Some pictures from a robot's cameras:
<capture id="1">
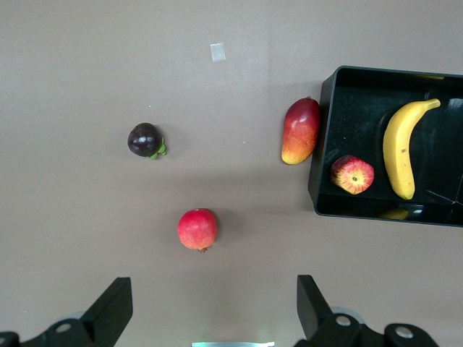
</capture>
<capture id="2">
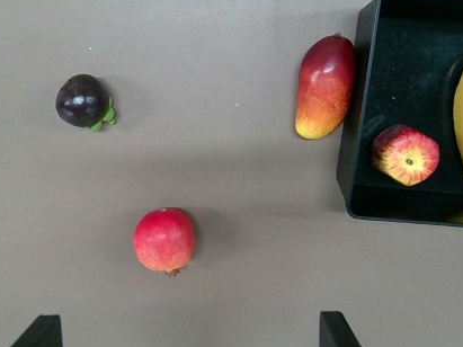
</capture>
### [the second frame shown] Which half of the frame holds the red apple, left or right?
Right

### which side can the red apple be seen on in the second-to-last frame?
Right

